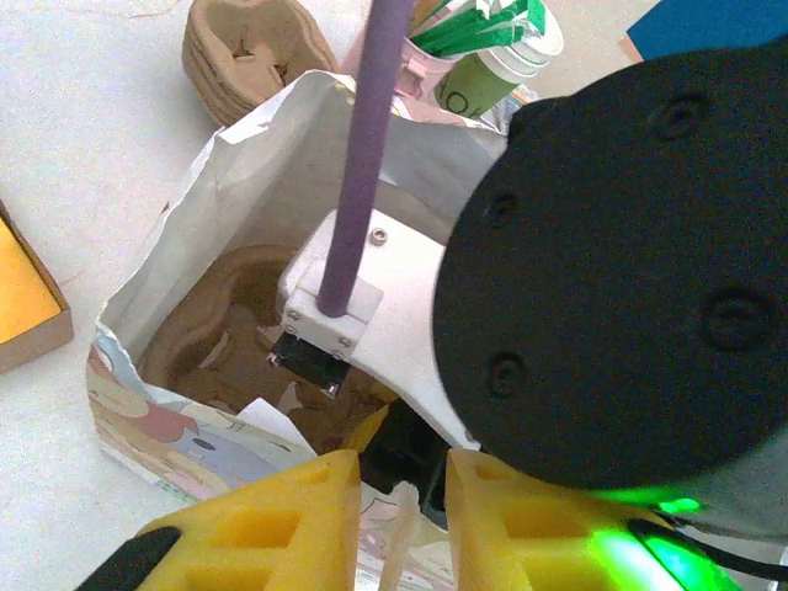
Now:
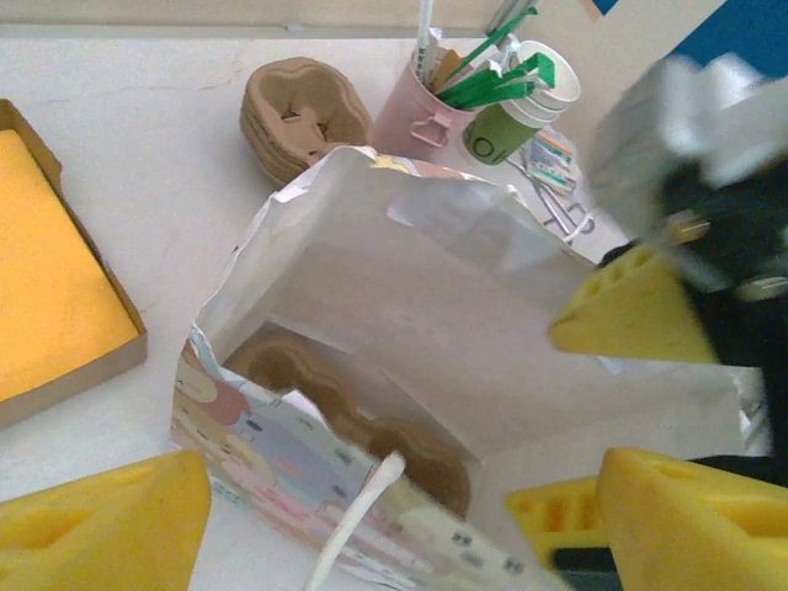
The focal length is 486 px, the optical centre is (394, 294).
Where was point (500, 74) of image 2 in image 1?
[487, 15]
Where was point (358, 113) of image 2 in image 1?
[323, 55]
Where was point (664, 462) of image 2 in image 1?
on the gripper
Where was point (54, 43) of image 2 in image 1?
out of view
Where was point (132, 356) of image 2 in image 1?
[53, 335]
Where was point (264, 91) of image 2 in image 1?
[210, 22]
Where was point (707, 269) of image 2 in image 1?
moved
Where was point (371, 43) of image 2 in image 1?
out of view
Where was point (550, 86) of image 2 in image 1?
[541, 33]
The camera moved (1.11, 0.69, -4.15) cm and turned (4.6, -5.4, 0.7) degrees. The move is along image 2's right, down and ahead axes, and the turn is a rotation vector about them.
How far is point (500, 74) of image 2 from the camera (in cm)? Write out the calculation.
Match in image 1: (487, 15)
Lens distortion: small
With the camera's turn undone = (487, 15) rotated by (-4.6, 5.4, -0.7) degrees = (527, 58)
Disparity in x = 527 - 500 = 27 px
Pixels from centre = 527 - 394 = 133 px
Depth = (focal length * move right - pixels from centre * move ahead) / disparity = (486 * 1.11 - 133 * (-4.15)) / 27 = (539.46 - (-551.95)) / 27 = 1091.41 / 27 = 40.4 cm
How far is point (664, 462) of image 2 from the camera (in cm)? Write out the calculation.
Match in image 1: it moves with the camera, so can't triangulate
Estimated depth ~ 8.3 cm
